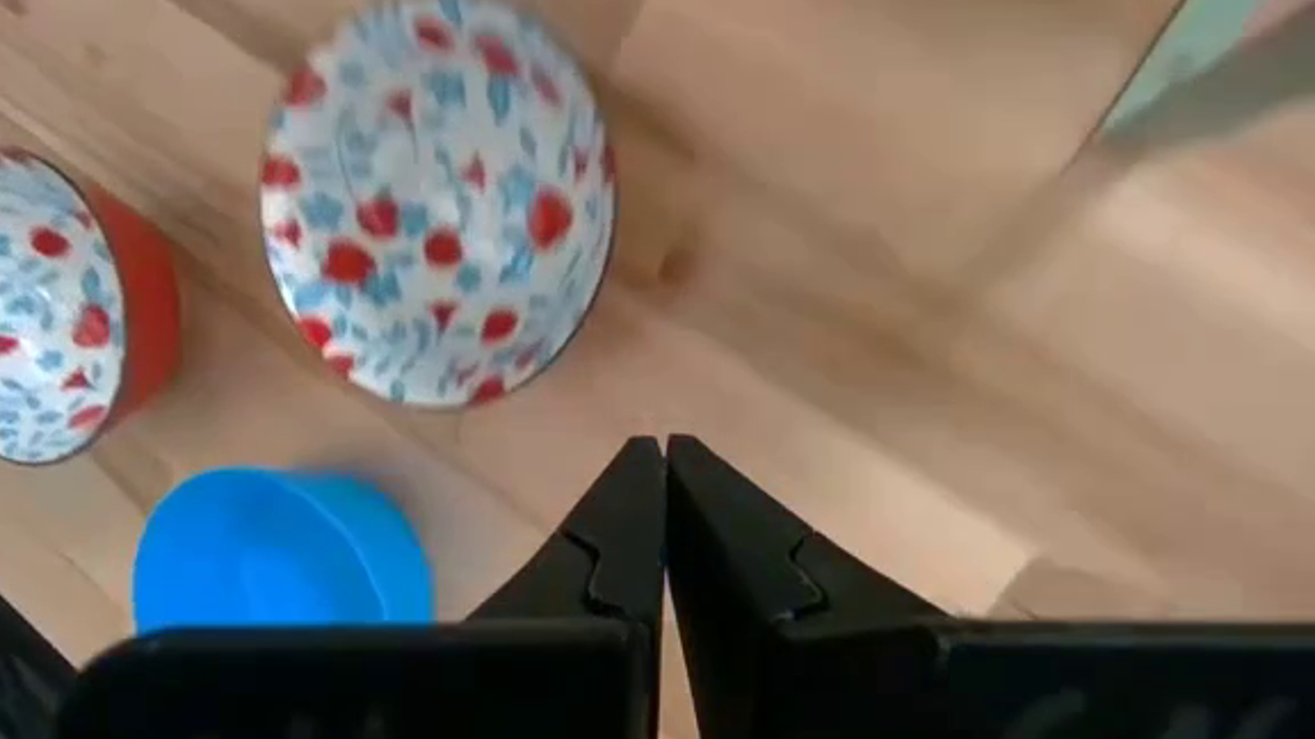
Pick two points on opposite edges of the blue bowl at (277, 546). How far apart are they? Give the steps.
True size ≈ 10.8 cm
Edges: (138, 552), (416, 541)
Apparent size = √((416 − 138)² + (552 − 541)²) = 278 px
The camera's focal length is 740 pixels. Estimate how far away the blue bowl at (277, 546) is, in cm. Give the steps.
Depth = focal length × true size ÷ apparent size = 740 × 10.8 ÷ 278 = 28.7 cm
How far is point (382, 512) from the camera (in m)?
0.28
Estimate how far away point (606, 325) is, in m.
0.26
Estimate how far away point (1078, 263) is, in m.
0.21
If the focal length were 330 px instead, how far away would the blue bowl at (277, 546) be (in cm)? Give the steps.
Depth = focal length × true size ÷ apparent size = 330 × 10.8 ÷ 278 = 12.8 cm
